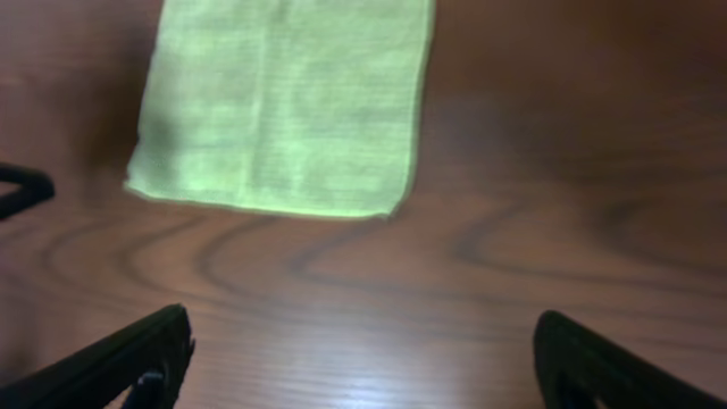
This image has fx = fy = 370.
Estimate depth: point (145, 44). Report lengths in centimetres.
It's roughly 40.3 cm from the lens.
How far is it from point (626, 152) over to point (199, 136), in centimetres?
I get 35.9 cm.
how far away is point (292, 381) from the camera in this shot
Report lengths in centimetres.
Roughly 29.9 cm.
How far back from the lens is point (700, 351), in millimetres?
Somewhere near 225 mm.
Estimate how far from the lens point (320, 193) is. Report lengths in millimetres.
310 mm from the camera.
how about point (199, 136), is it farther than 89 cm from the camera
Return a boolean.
False
